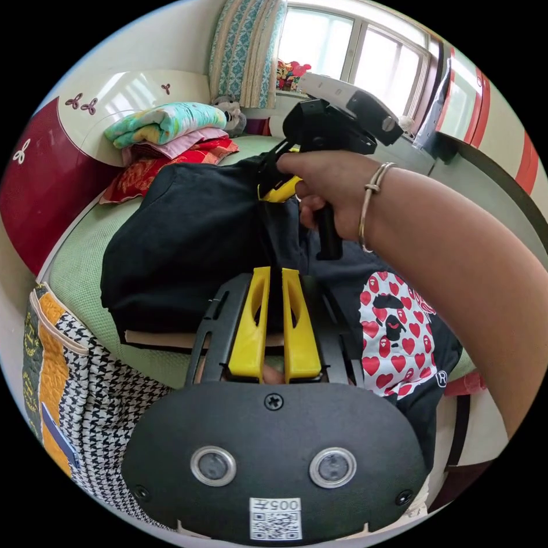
the depth at the surface at x=168, y=306? In inches, please.
Answer: Approximately 7.2 inches.
In three-dimensional space, how far apart are the surface at x=168, y=306 and the surface at x=214, y=230? In inches, please.
Answer: About 5.3 inches apart.
camera to the surface at x=161, y=227 distance pls
In inches, please.
Answer: I'd say 7.9 inches.
I want to know how far the surface at x=150, y=359 is from the camera. In inches, please.
Answer: It's about 10.2 inches away.
Distance of the surface at x=372, y=318 from the lens? In inches, please.
Answer: Looks like 14.1 inches.
From where this photo was taken, how far away is the surface at x=202, y=296? In inches, please.
Answer: Depth: 8.5 inches.
